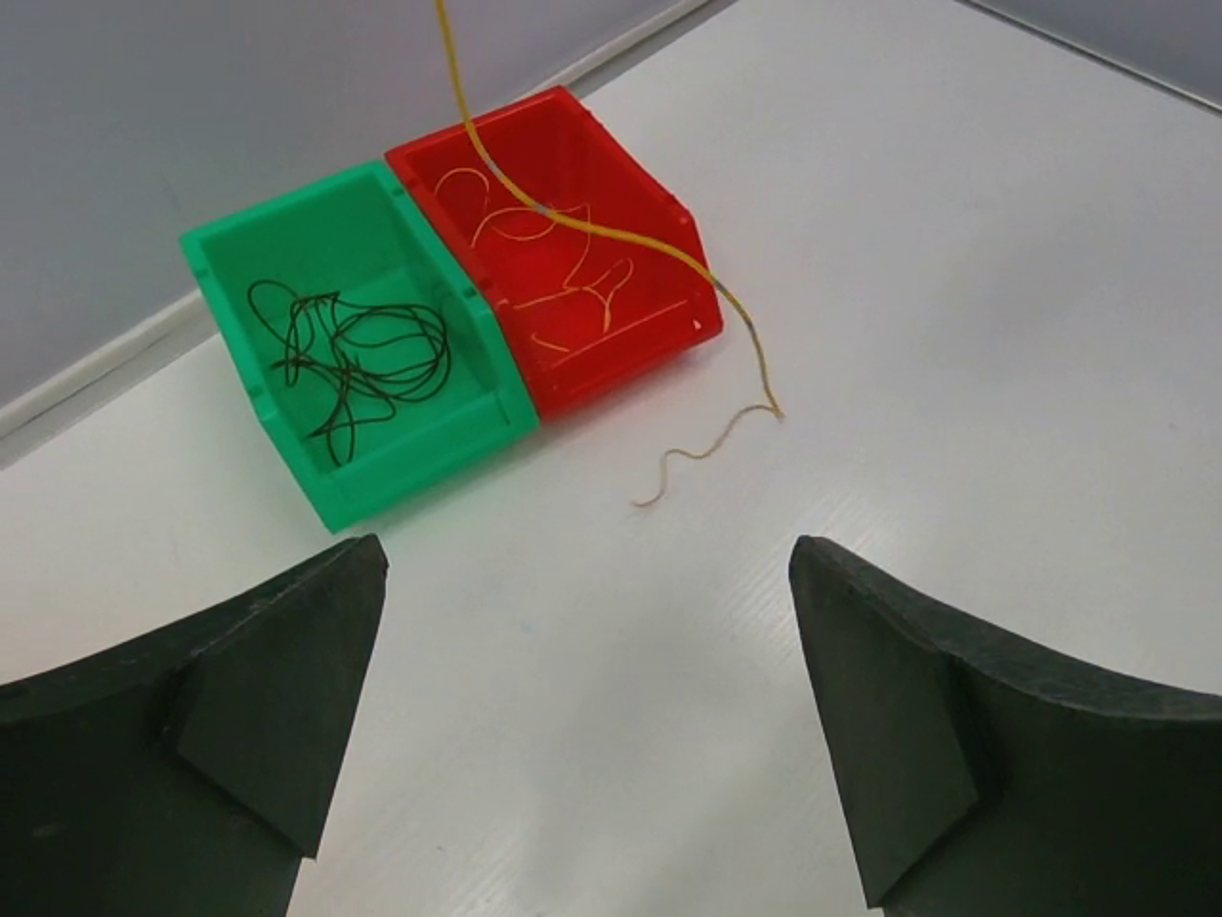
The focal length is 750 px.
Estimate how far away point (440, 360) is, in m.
0.45
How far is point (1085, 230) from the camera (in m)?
0.50
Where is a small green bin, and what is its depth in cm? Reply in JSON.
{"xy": [350, 237], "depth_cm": 44.5}
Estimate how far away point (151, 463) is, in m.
0.42
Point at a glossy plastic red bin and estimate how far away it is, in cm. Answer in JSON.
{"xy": [592, 310], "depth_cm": 46.0}
